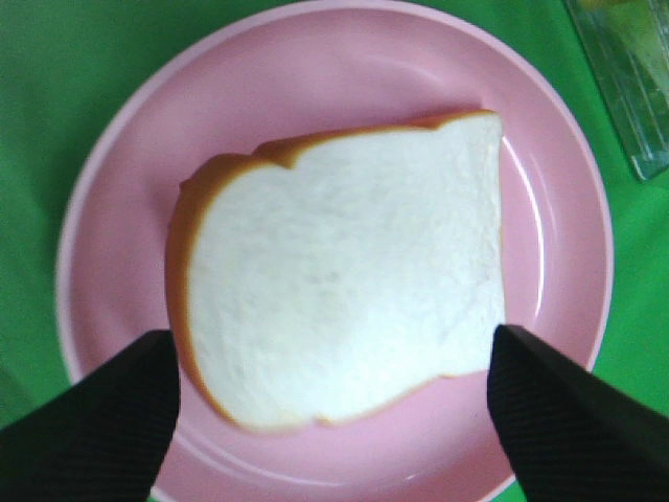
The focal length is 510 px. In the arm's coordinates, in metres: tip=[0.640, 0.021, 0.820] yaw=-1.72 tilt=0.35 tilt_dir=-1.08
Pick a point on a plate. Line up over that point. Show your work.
Plate: pixel (305, 67)
Going straight down, the gripper lands at: (279, 291)
Gap right in the picture ≈ 0.014 m
Gap up in the picture ≈ 0.078 m
Picture right, in the arm's axes = (cos(yaw), sin(yaw)) = (cos(-1.72), sin(-1.72)) = (-0.149, -0.989)
Picture up, in the arm's axes = (-sin(yaw), cos(yaw)) = (0.989, -0.149)
Move = gap right × picture right + gap up × picture up = 0.014 × (-0.149, -0.989) + 0.078 × (0.989, -0.149) = (0.075, -0.025) m
New position = tip + move = (0.640, 0.021) + (0.075, -0.025) = (0.715, -0.004) m
Distance to move = √(0.075² + (-0.025)²) = 0.079 m
Lined up already (within 0.02 m)? 0.079 ≥ 0.02, so no
